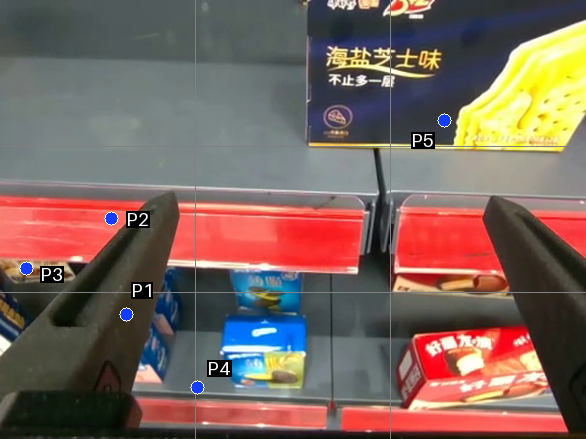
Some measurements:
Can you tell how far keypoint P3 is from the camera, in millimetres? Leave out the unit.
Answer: 611
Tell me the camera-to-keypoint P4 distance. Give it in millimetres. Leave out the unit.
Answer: 540
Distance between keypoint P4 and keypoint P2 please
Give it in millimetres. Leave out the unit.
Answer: 382
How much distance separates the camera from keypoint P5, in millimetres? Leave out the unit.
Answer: 232
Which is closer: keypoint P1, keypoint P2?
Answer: keypoint P1
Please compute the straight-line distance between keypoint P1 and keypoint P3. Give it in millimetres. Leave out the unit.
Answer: 639
